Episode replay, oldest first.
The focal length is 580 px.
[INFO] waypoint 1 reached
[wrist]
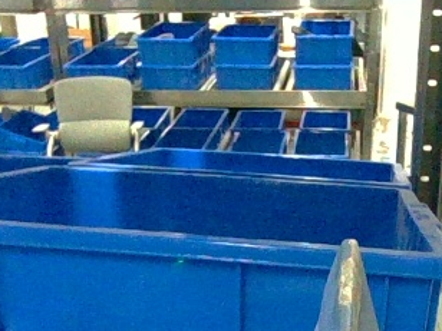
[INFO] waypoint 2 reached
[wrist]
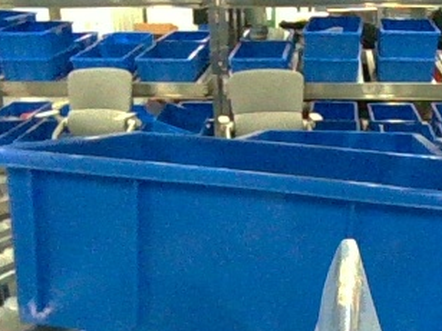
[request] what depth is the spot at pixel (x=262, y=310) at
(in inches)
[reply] 20.3
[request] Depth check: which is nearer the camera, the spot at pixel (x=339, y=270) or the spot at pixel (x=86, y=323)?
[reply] spot at pixel (x=339, y=270)
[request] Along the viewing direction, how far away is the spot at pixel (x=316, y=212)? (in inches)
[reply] 19.0
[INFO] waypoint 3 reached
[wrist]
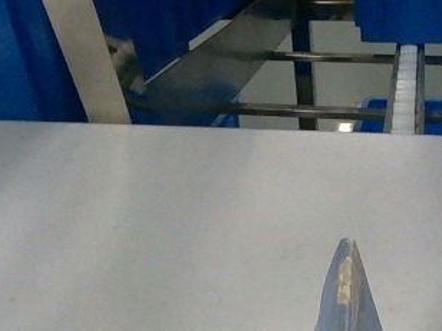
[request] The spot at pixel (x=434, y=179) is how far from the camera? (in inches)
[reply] 14.6
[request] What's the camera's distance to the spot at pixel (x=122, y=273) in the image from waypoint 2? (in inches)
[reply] 21.3
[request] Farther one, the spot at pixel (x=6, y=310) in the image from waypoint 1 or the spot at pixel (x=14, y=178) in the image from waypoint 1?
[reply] spot at pixel (x=14, y=178) in the image from waypoint 1
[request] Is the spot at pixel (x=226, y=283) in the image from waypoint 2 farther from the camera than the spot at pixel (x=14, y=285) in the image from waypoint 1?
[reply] Yes
